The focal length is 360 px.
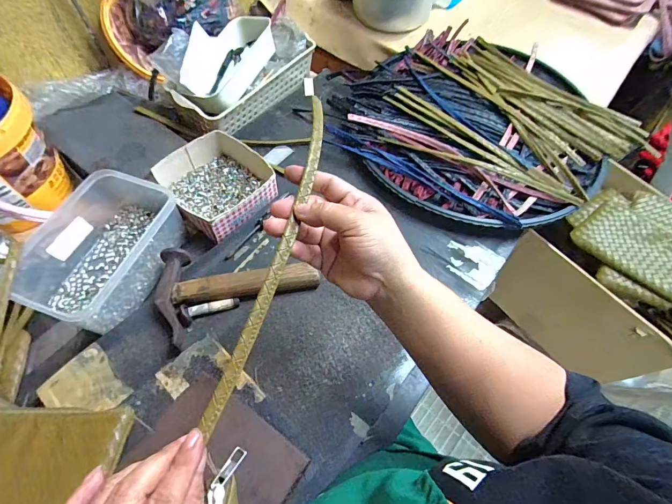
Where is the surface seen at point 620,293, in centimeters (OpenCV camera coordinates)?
(49.4, 7.1, 62.3)

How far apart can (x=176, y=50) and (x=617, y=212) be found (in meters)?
0.808

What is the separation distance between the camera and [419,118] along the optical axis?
2.037 ft

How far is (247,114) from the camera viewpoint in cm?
64.6

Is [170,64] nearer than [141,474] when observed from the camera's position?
No

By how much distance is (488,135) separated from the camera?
591 millimetres

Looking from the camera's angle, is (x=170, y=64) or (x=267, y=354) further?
(x=170, y=64)

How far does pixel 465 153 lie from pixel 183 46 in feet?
1.600

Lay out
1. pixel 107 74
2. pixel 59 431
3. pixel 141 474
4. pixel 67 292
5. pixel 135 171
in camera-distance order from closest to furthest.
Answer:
1. pixel 141 474
2. pixel 59 431
3. pixel 67 292
4. pixel 135 171
5. pixel 107 74

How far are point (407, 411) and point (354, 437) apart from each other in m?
0.072

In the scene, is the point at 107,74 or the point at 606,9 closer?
the point at 107,74

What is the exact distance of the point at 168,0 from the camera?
61.4cm

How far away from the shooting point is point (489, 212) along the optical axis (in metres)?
0.538

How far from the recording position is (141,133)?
598mm

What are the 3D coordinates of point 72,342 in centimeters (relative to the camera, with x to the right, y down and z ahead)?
(-32.8, 11.3, 44.8)

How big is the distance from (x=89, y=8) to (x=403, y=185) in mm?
629

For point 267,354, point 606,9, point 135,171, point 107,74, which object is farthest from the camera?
point 606,9

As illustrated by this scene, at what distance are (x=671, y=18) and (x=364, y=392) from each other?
4.068 ft

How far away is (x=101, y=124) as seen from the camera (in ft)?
1.992

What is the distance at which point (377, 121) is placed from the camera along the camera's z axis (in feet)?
1.958

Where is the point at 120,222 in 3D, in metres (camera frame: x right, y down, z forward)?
(-0.314, -0.043, 0.523)

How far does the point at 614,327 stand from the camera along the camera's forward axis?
64.1cm

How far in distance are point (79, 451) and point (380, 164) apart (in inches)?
19.91
